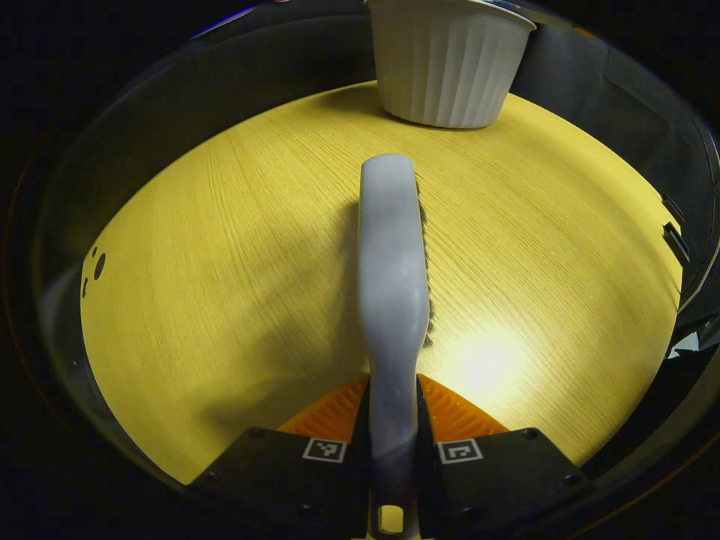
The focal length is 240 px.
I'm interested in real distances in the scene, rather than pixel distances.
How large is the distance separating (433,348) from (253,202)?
166 millimetres

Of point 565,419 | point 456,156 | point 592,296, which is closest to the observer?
point 565,419

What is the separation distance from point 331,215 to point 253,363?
0.113m

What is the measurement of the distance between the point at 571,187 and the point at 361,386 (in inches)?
10.08

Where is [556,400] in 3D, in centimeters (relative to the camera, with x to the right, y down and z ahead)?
(11.4, 9.1, 8.7)

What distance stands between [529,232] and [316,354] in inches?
6.40

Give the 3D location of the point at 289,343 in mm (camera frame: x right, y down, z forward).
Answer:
(-39, 45, 122)

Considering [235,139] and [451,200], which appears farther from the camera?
[235,139]

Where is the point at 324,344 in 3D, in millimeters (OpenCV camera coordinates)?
(-20, 44, 120)

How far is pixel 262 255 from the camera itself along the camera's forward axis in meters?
0.145

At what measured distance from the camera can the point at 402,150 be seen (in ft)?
0.576

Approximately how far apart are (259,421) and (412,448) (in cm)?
8.9

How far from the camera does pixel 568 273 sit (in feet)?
0.388

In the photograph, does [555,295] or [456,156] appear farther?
[456,156]

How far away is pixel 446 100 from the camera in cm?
15.2

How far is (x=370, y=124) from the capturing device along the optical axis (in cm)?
19.6

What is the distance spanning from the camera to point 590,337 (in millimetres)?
98

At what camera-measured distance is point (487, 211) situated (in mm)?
144

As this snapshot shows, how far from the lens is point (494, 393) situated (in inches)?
3.85

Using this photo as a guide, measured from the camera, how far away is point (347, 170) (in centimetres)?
16.9

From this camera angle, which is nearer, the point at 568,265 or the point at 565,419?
the point at 565,419

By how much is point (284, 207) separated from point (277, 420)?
15.4 cm

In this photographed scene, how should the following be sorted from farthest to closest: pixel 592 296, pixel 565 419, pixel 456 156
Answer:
1. pixel 456 156
2. pixel 592 296
3. pixel 565 419
